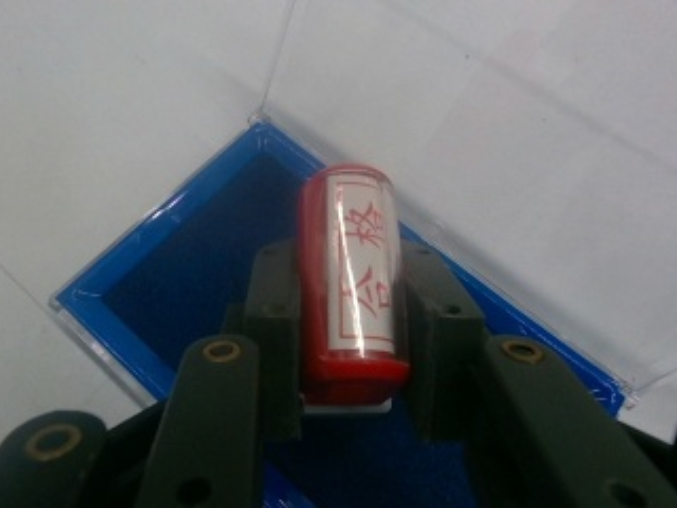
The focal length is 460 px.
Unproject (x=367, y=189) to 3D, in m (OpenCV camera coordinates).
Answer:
(0.006, -0.013, 0.095)

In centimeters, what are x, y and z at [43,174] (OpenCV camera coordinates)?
(-10.1, -2.7, 14.9)

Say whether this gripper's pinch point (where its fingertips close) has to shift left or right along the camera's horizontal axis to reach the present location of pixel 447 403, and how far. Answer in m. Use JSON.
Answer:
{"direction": "right", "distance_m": 0.018}

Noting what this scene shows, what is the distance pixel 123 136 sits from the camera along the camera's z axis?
158mm

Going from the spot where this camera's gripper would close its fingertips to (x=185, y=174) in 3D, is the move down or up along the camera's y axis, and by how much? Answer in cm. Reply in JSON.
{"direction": "up", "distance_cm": 3.4}

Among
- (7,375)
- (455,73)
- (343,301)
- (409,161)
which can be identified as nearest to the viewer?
(343,301)

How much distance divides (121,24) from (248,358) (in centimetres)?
17.3

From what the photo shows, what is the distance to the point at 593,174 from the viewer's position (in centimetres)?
17.9

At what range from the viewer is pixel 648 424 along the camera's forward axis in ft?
0.476

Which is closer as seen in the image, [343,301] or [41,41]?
[343,301]

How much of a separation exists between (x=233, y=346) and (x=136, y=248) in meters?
0.071

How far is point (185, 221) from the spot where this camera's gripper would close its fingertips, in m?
0.051

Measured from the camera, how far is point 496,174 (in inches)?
6.81

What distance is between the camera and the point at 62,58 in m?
0.169

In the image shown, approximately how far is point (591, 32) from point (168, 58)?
0.599ft

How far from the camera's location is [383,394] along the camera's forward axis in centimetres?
8.5

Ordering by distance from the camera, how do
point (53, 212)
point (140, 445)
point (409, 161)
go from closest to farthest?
point (140, 445) → point (53, 212) → point (409, 161)

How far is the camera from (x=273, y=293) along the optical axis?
80 mm

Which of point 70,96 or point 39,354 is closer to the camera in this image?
point 39,354

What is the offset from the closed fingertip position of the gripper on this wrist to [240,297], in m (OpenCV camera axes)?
(-0.027, 0.006, 0.014)

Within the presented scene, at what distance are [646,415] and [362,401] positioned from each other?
0.357ft

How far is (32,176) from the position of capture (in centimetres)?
14.7

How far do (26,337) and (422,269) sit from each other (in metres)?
0.116

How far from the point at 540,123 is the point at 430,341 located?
0.469 ft

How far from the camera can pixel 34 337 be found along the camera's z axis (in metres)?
0.128

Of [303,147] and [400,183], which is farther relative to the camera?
[400,183]

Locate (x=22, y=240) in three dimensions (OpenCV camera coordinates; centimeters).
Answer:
(-10.1, -0.4, 13.9)
